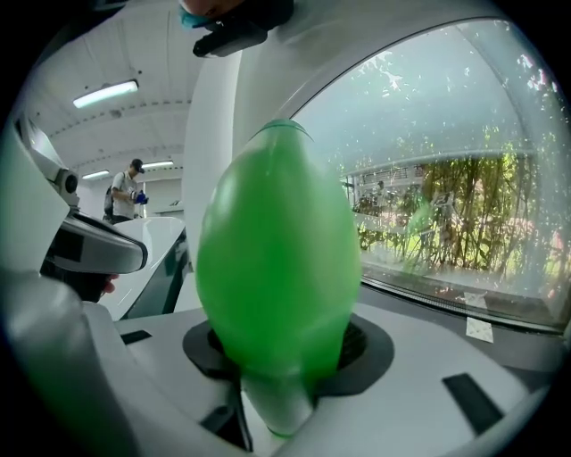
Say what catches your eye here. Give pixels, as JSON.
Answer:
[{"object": "wide curved window", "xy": [446, 206]}, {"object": "cap", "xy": [136, 165]}, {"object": "small sticker", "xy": [478, 330]}]

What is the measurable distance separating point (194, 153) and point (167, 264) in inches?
16.76

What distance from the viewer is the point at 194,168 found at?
0.44 meters

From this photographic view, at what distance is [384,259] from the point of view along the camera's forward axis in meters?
0.30

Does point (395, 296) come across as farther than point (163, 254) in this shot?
No

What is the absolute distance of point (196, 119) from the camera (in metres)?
0.42

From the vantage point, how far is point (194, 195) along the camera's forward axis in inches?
17.78

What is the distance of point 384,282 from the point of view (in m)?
0.23

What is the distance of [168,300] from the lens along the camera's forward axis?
0.24 meters

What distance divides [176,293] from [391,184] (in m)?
0.66

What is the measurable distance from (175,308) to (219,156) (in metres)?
0.54

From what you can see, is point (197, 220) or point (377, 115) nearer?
point (377, 115)

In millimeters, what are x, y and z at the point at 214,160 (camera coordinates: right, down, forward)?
(-288, -273, 476)

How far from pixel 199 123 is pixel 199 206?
36.4 centimetres

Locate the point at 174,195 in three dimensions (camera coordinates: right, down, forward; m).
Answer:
(-4.728, -1.347, 4.697)

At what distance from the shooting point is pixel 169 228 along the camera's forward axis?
75.3 cm

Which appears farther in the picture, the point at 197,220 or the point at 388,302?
the point at 197,220

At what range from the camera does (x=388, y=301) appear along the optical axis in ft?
0.61
